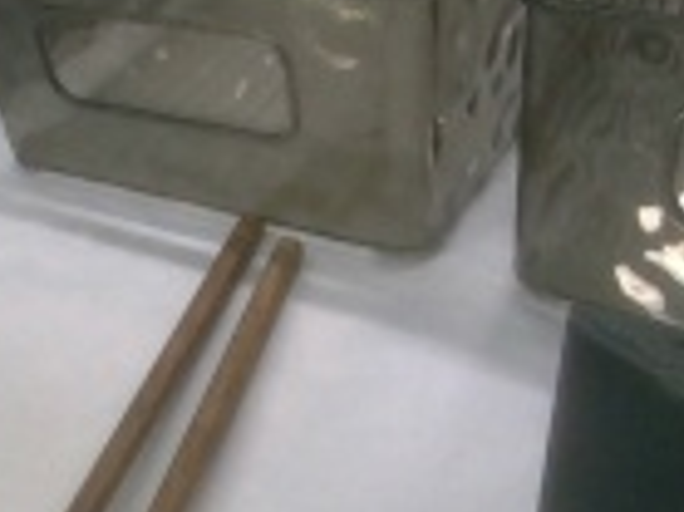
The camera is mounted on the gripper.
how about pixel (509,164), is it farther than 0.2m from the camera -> yes
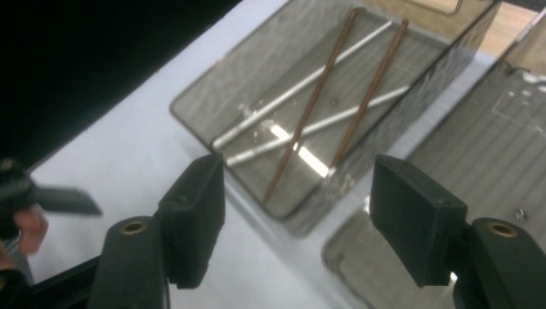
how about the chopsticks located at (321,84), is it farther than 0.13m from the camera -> yes
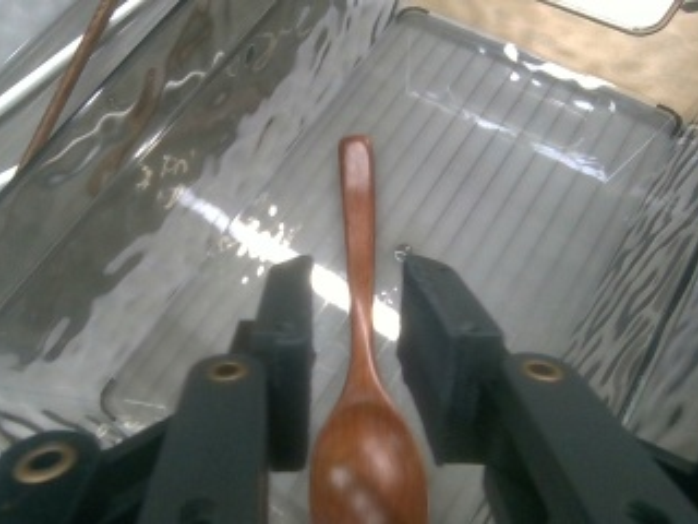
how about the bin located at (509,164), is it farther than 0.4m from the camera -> no
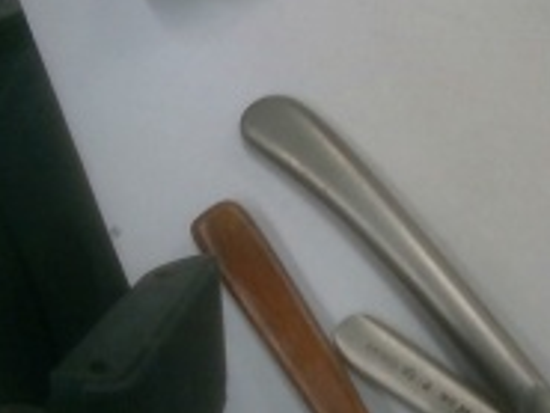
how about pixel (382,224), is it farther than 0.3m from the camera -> no
